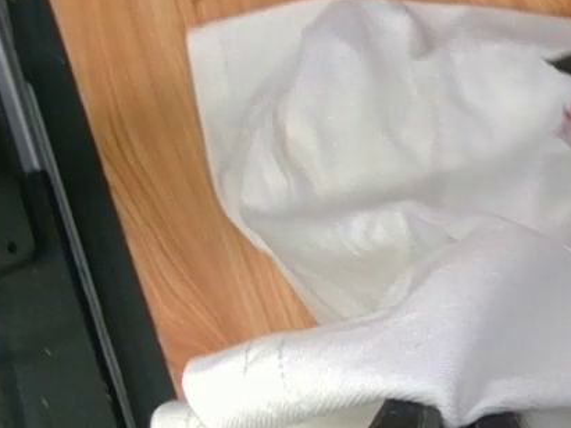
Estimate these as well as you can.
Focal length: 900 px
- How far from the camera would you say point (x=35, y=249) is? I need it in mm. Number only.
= 552
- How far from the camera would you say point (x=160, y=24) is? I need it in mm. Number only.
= 560
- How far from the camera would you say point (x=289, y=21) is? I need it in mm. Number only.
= 511
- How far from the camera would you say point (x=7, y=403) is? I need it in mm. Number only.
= 546
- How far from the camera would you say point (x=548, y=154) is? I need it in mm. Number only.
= 370
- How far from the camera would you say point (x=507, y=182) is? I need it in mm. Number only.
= 382
